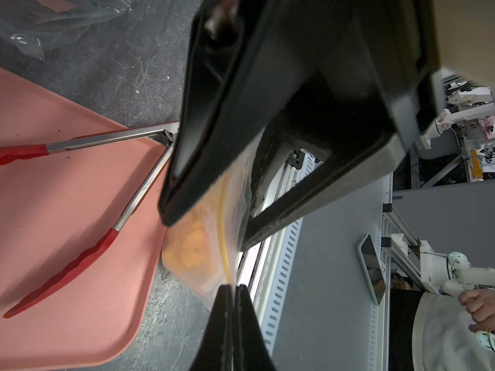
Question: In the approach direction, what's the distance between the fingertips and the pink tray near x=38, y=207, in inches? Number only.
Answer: 3.9

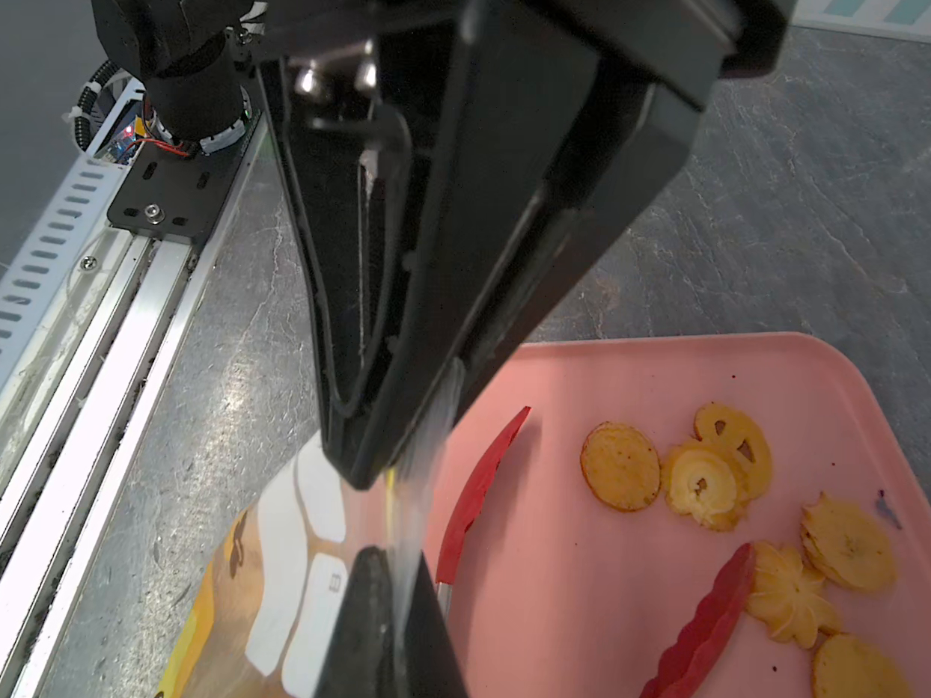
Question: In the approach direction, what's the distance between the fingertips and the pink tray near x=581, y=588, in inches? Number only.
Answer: 3.9

